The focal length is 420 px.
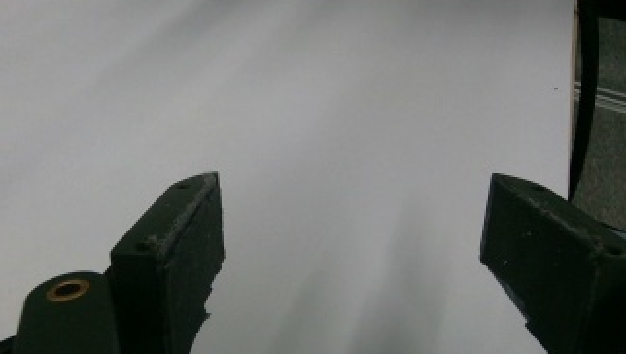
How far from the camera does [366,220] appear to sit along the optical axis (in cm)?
15.9

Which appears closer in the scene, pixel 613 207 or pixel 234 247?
pixel 234 247

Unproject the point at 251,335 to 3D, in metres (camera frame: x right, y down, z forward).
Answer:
(-0.019, 0.050, 0.132)

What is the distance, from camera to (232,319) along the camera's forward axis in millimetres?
135

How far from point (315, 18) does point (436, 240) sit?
0.157 metres

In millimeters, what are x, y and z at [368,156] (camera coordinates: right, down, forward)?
(24, -9, 179)

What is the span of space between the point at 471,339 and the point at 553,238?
7.0 cm

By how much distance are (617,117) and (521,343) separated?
1369mm

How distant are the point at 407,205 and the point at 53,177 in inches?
5.63

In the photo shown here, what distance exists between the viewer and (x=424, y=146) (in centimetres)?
18.3

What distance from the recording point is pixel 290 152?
0.181 meters

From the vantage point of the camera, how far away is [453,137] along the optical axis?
0.187 metres

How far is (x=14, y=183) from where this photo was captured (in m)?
0.169

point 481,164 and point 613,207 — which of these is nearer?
point 481,164

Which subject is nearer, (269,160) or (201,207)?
(201,207)

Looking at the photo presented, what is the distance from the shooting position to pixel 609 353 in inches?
2.68

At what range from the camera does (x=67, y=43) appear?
0.231 metres

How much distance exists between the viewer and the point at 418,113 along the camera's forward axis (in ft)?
0.643

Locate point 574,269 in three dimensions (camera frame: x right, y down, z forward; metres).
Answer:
(0.044, 0.015, 0.070)

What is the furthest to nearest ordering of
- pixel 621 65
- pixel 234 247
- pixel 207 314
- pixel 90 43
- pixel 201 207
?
pixel 621 65, pixel 90 43, pixel 234 247, pixel 207 314, pixel 201 207

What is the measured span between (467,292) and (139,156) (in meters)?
0.140

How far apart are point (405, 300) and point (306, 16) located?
7.06 inches

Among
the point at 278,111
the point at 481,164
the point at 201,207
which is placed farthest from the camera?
the point at 278,111
